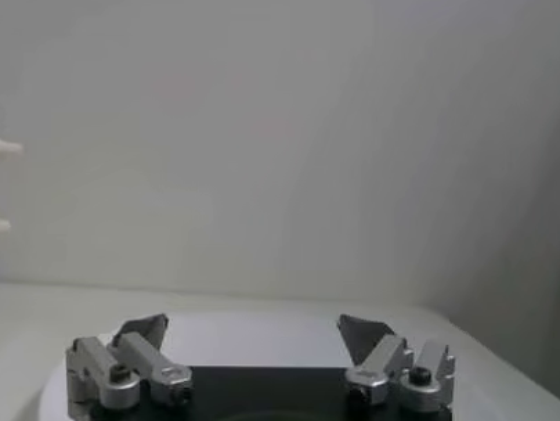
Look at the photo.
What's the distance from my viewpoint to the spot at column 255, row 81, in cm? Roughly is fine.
63 centimetres
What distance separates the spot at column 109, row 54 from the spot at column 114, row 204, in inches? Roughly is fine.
8 inches
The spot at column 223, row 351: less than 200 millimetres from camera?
No
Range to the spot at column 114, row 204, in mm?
623 millimetres
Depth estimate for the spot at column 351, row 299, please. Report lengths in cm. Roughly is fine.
69 centimetres
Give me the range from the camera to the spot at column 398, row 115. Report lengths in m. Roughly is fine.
0.66 metres
